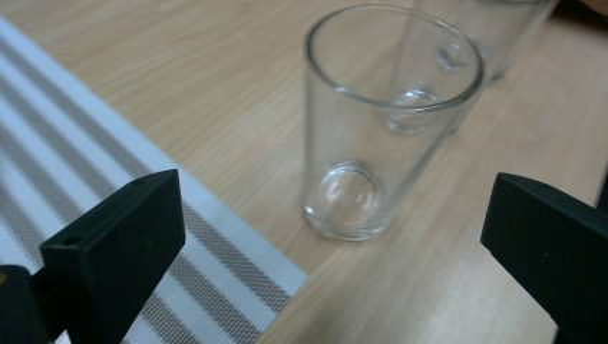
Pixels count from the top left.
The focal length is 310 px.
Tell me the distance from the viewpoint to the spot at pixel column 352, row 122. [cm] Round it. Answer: 11 cm.
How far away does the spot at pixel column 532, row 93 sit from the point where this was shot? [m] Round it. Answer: About 0.26 m.
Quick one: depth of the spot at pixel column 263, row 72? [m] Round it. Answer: It's roughly 0.27 m from the lens.
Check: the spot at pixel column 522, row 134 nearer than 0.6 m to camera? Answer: Yes.
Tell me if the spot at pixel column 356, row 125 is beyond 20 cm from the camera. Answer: No.
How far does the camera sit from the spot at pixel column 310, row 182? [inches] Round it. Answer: Approximately 6 in.
